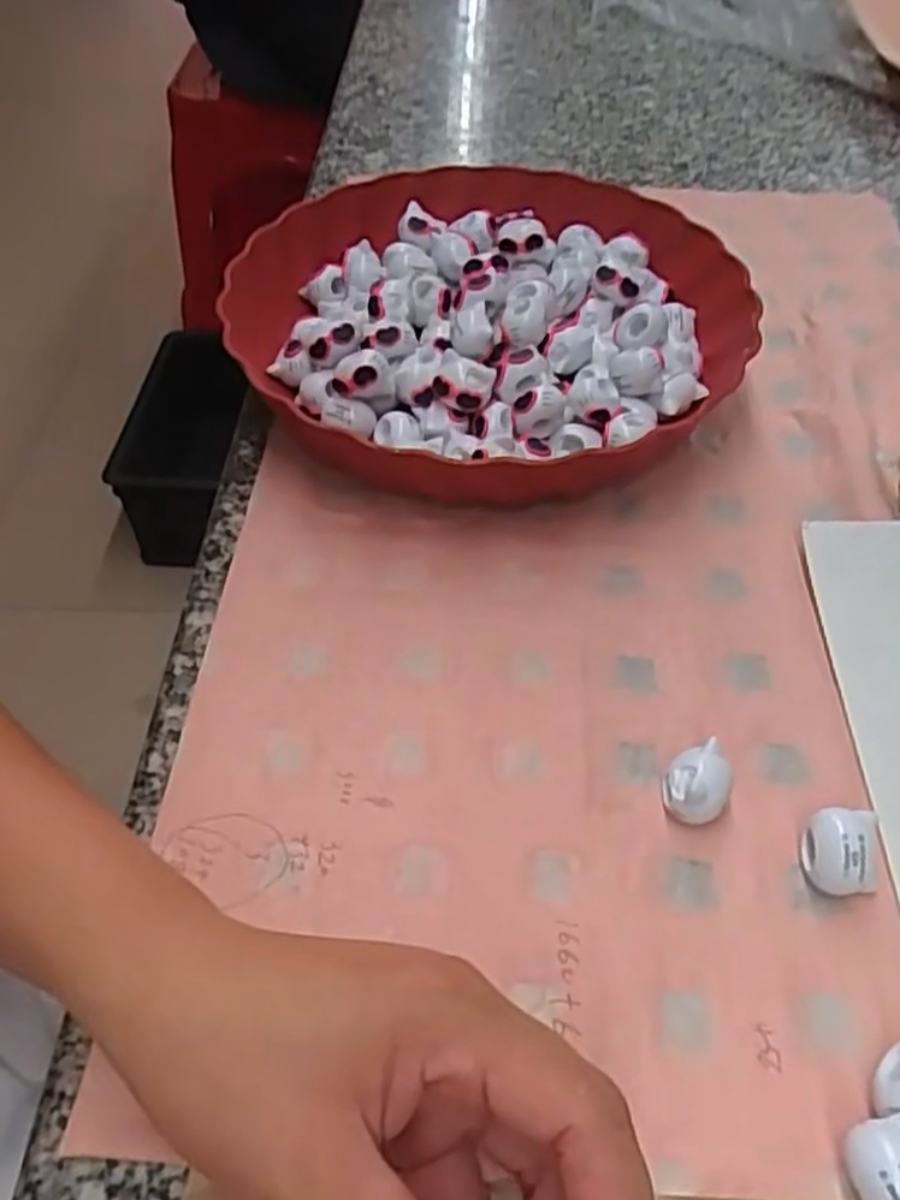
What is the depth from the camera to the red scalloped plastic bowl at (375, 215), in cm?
43.9
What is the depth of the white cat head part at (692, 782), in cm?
29.1
